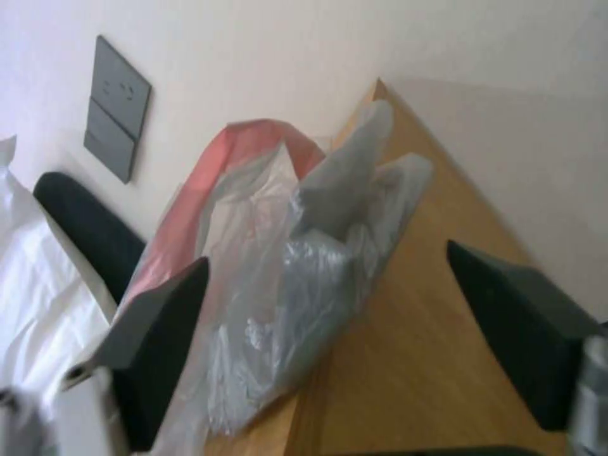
Operator: From where this photo was taken, how far away is the point at (341,48) in inches? A rough figure will do. Digits only.
Robot: 14
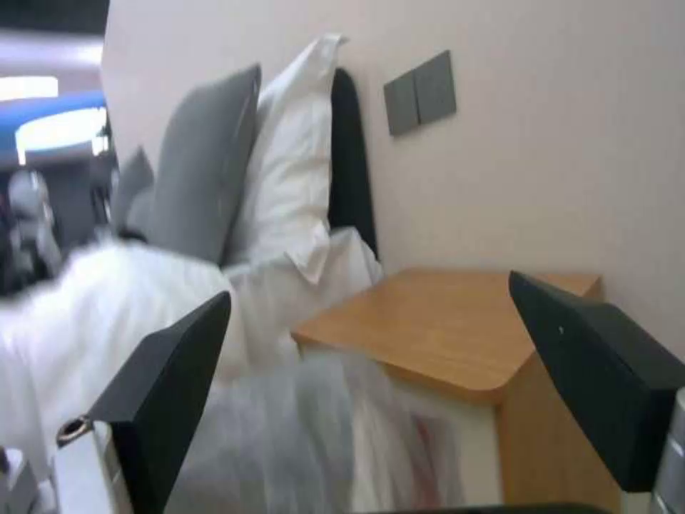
Operator: From where this photo was taken, how far away is the point at (559,108) in inches? A rough figure will do. Digits only.
Robot: 21
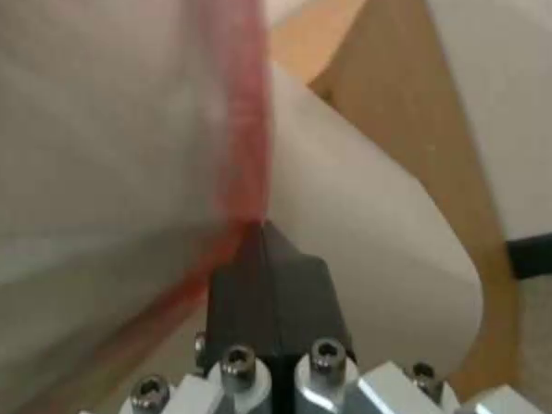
Operator: From where this photo was taken, how far away is the point at (406,109) in inches? A rough figure will do. Digits only.
Robot: 20
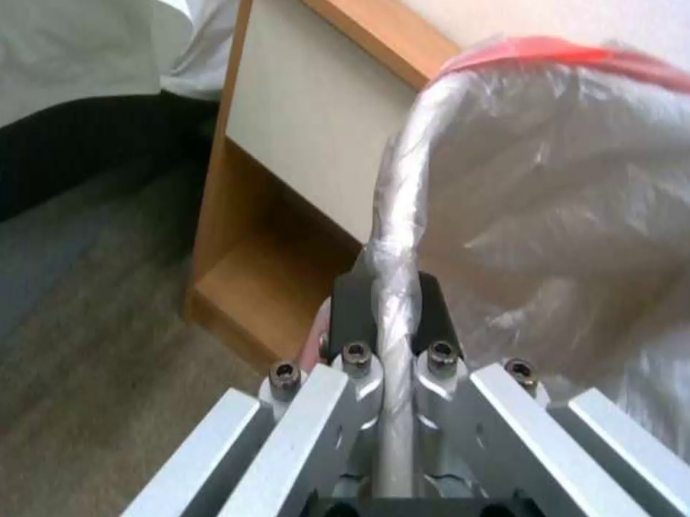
Operator: From where this photo was taken, how far away is the point at (151,258) in inches? A rough figure will do. Digits only.
Robot: 24
